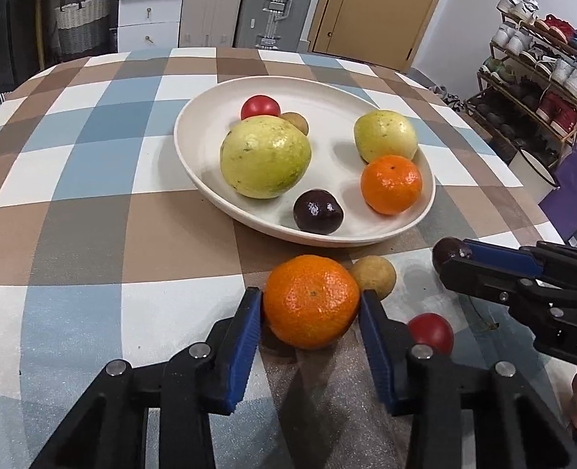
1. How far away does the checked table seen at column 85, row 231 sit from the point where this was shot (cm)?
13.8cm.
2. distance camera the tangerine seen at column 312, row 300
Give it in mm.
110mm.
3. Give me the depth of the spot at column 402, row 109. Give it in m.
0.343m.
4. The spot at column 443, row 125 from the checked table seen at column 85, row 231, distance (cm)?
42.8cm.
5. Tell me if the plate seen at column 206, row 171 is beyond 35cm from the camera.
No.
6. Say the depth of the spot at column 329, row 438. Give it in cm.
10.3cm.
